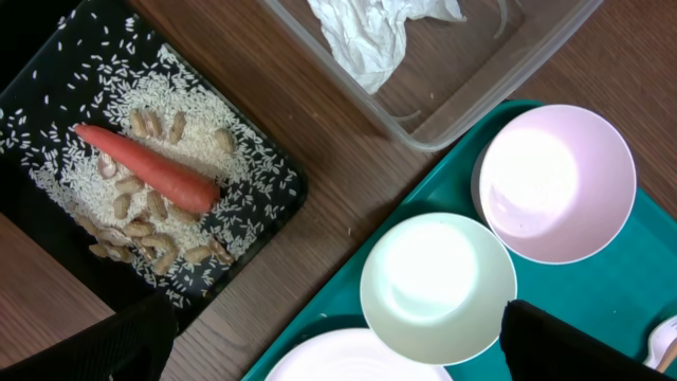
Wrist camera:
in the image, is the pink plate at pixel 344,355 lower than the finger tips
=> yep
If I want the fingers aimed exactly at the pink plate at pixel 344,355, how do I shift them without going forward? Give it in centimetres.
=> right by 0.5cm and down by 19.4cm
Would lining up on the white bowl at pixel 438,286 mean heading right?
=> yep
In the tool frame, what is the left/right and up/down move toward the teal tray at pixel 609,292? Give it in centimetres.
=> right by 24.4cm and down by 14.5cm
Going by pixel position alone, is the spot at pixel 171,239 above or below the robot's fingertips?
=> above
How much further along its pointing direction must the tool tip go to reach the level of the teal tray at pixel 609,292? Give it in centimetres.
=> roughly 16.5cm
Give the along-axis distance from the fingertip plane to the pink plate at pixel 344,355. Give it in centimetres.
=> roughly 14.0cm
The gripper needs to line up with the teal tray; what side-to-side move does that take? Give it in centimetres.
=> right by 24.4cm
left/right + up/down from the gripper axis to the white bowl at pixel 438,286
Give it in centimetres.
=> right by 8.6cm and down by 13.2cm
